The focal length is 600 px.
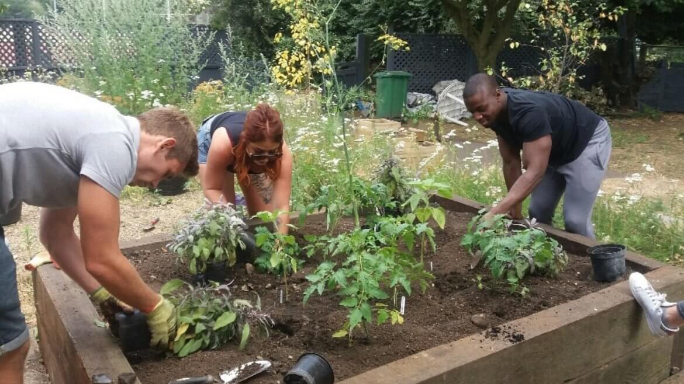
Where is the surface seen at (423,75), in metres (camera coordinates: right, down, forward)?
(1.88, -2.69, 13.87)

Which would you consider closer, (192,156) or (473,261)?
(192,156)

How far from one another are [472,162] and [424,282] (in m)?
4.15

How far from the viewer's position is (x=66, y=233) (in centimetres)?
243

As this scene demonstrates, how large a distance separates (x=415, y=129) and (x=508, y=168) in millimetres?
4586

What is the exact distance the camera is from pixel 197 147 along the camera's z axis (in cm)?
215

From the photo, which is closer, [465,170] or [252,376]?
[252,376]

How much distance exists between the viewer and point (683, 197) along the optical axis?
231 inches

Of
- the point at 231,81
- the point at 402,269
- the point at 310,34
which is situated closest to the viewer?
the point at 402,269

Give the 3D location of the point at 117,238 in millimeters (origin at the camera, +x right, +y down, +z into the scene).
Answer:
(-706, 146, 1891)

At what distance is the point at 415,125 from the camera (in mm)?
11578

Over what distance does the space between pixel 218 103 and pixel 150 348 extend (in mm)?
4993

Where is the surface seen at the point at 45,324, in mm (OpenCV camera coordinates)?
(-1410, 633, 2865)

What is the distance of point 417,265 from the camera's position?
2.58m

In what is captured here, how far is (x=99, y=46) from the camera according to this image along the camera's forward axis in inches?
270

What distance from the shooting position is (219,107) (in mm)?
6750

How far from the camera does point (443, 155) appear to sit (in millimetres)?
6742

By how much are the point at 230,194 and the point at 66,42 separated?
482cm

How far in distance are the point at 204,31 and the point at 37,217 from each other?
7.32 m

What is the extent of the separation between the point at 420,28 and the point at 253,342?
13.9m

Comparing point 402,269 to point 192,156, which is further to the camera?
point 402,269

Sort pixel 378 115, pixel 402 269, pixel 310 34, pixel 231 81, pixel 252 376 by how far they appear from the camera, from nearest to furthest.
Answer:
pixel 252 376 < pixel 402 269 < pixel 310 34 < pixel 231 81 < pixel 378 115

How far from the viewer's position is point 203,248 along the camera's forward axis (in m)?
2.80
